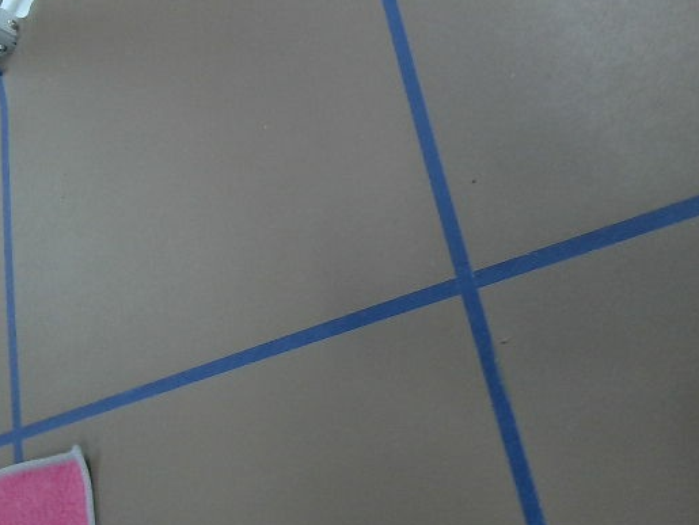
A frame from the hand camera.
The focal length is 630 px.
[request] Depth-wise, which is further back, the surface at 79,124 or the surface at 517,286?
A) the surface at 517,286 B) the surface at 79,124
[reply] B)
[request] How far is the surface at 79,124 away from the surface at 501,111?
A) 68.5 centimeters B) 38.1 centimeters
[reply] B)
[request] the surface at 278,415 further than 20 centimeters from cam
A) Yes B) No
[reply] A)
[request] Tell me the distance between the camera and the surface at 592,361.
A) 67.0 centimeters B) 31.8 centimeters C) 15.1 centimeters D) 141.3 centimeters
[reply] B)
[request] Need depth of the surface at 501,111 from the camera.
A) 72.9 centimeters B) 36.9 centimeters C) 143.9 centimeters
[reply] B)
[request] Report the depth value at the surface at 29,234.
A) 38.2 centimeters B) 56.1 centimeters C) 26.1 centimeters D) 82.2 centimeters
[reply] B)
